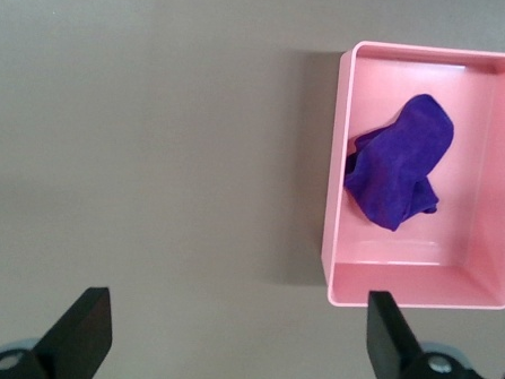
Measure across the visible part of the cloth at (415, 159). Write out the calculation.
Real size ≈ 16.3 cm
Opposite edges: (357, 203), (453, 132)
Size in pixels = sqrt((453 - 357)^2 + (203 - 132)^2) = 119 px
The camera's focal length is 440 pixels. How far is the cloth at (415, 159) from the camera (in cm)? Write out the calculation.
Depth = focal length * real size / size in pixels = 440 * 16.3 / 119 = 60.3 cm
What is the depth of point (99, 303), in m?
0.140
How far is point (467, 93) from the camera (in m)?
0.605
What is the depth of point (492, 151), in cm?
61.3
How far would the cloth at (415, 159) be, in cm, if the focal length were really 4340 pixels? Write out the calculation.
Depth = focal length * real size / size in pixels = 4340 * 16.3 / 119 = 594.5 cm
